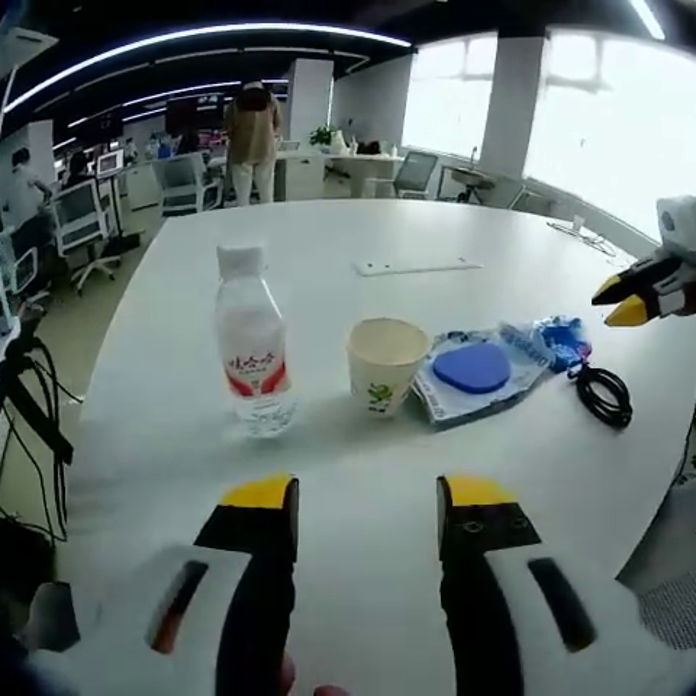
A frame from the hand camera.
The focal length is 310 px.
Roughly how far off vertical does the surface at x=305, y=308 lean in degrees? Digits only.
90

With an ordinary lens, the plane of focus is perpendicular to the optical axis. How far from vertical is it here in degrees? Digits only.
40

